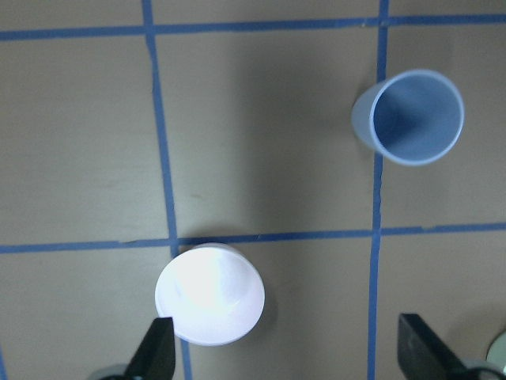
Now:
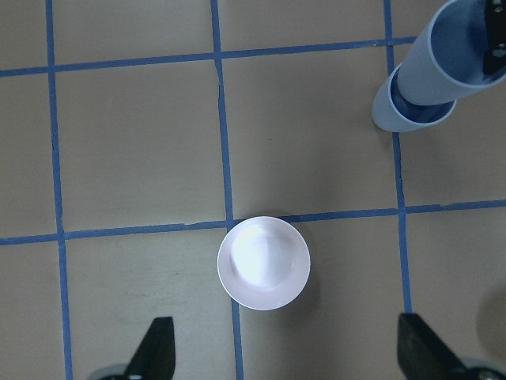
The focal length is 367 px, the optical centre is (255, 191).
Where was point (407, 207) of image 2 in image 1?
[383, 229]
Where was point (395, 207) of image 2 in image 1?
[370, 228]
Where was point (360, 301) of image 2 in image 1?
[319, 325]
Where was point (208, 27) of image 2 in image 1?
out of view
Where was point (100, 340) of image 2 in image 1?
[33, 359]
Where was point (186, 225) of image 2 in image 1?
[121, 242]
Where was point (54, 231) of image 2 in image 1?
out of view
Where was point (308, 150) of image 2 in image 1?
[270, 159]
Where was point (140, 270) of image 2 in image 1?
[70, 290]
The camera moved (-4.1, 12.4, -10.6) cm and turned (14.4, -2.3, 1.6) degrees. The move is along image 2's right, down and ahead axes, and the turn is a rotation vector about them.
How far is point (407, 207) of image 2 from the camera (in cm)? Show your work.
In image 1: (383, 229)
Lens distortion: small
With the camera's turn undone = (383, 229) rotated by (-14.4, 2.3, -1.6) degrees = (411, 324)
Parallax in y = 324 − 207 = 117 px
Pixels from centre = 324 − 191 = 133 px
Depth = (focal length × move down − pixels from centre × move ahead) ÷ parallax = (367 × 12.4 − 133 × (-10.6)) ÷ 117 = (4550.8 − (-1409.8)) ÷ 117 = 5960.6 ÷ 117 = 50.9 cm
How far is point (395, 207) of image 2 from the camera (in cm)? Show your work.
In image 1: (370, 228)
Lens distortion: small
With the camera's turn undone = (370, 228) rotated by (-14.4, 2.3, -1.6) degrees = (396, 323)
Parallax in y = 323 − 207 = 116 px
Pixels from centre = 323 − 191 = 132 px
Depth = (focal length × move down − pixels from centre × move ahead) ÷ parallax = (367 × 12.4 − 132 × (-10.6)) ÷ 116 = (4550.8 − (-1399.2)) ÷ 116 = 5950 ÷ 116 = 51.3 cm
